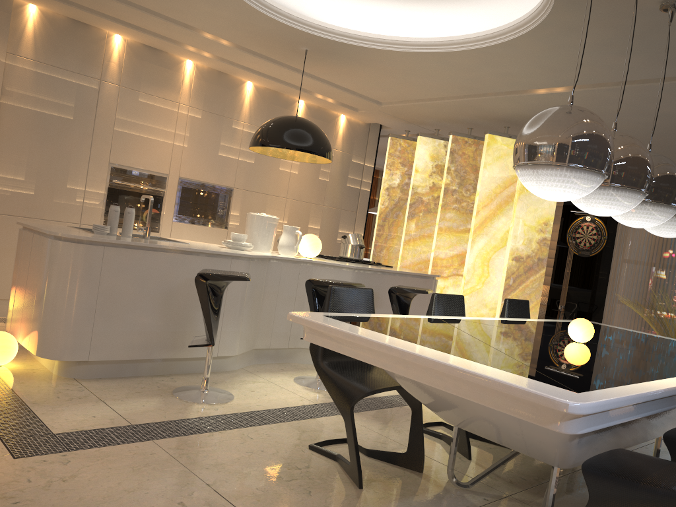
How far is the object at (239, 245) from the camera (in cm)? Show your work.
Opposite edges: (222, 243), (253, 246)
True size: about 25.2 cm
Size in pixels = sqrt((253 - 222)^2 + (246 - 243)^2) = 31 px
Focal length: about 590 px
Distance = focal length * true size / size in pixels = 590 * 25.2 / 31 = 479.6 cm
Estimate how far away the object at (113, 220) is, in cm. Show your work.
Opposite edges: (115, 204), (111, 235)
True size: about 21.1 cm
Size in pixels = sqrt((115 - 111)^2 + (235 - 204)^2) = 31 px
Distance = focal length * true size / size in pixels = 590 * 21.1 / 31 = 401.6 cm
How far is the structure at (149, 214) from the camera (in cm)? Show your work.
Opposite edges: (147, 194), (144, 238)
True size: about 31.1 cm
Size in pixels = sqrt((147 - 144)^2 + (238 - 194)^2) = 44 px
Distance = focal length * true size / size in pixels = 590 * 31.1 / 44 = 417.0 cm
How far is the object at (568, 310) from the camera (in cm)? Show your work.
Opposite edges: (555, 304), (577, 304)
True size: about 33.8 cm
Size in pixels = 577 - 555 = 22 px
Distance = focal length * true size / size in pixels = 590 * 33.8 / 22 = 906.5 cm
